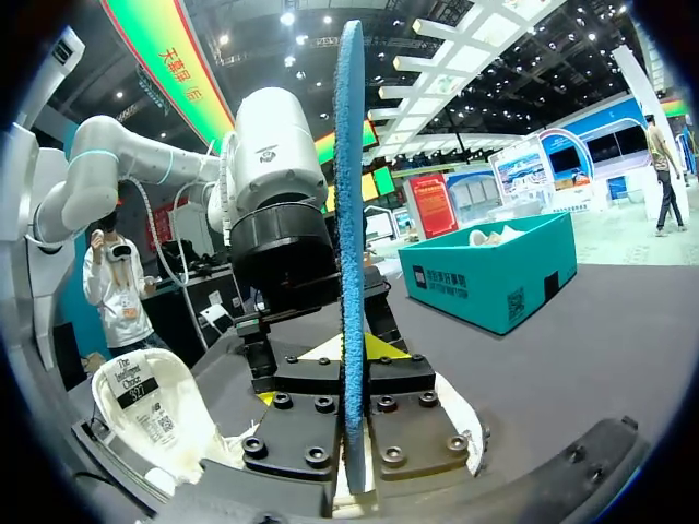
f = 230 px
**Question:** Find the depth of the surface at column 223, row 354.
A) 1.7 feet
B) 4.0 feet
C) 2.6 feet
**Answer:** A

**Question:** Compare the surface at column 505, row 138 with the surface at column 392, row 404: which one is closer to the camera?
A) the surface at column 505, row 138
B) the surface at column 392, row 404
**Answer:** B

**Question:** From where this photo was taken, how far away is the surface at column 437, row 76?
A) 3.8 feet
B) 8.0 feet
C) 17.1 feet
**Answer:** C

